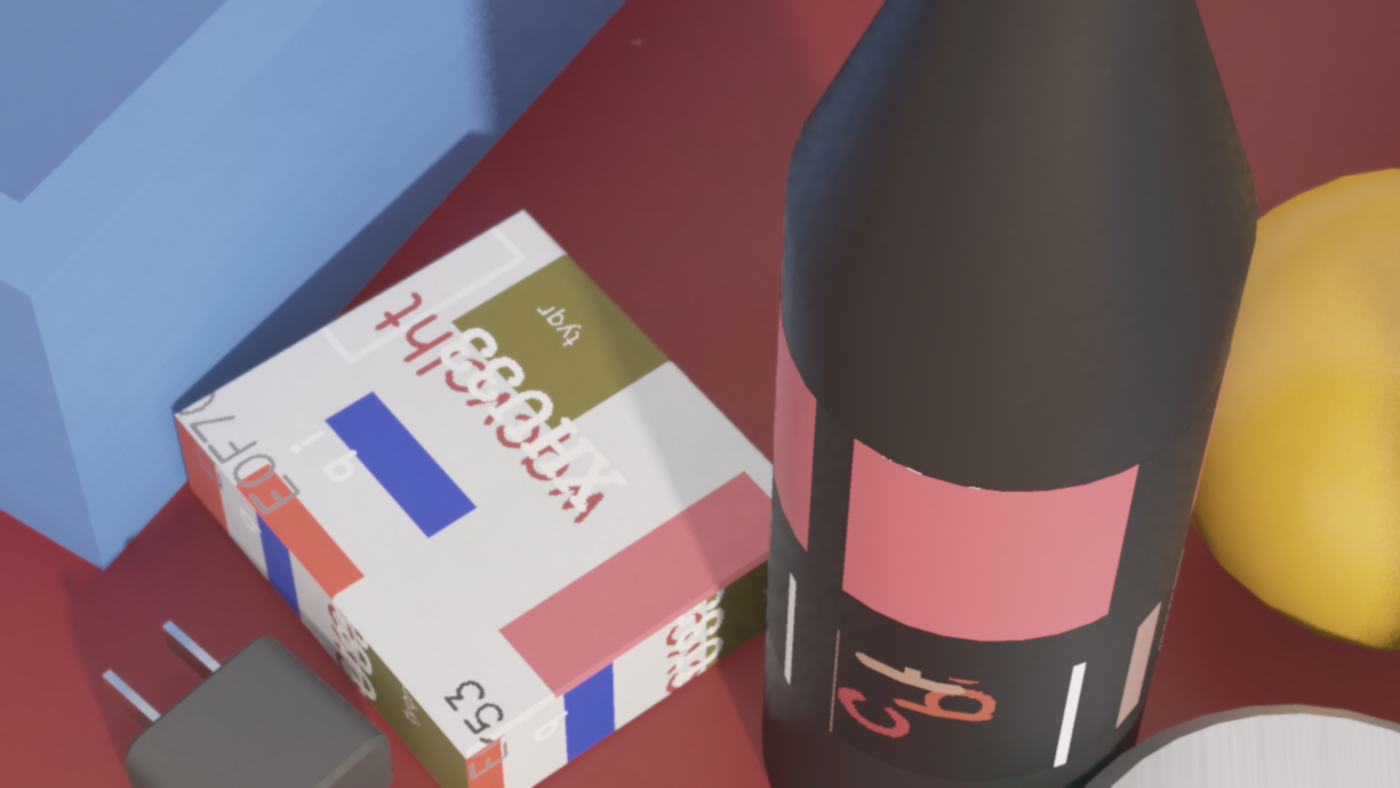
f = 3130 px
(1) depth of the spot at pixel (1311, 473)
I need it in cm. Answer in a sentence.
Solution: The photo places the spot at pixel (1311, 473) at a depth of 47.4 centimetres.
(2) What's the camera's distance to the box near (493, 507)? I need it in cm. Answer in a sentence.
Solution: The camera sees the box near (493, 507) at a depth of 50.8 centimetres.
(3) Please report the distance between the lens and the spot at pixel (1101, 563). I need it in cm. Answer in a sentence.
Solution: From the viewpoint of this photo, the spot at pixel (1101, 563) is 41.7 centimetres away.
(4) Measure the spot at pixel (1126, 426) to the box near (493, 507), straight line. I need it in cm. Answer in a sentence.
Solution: Measured in 3D, the distance from the spot at pixel (1126, 426) to the box near (493, 507) is 14.5 centimetres.
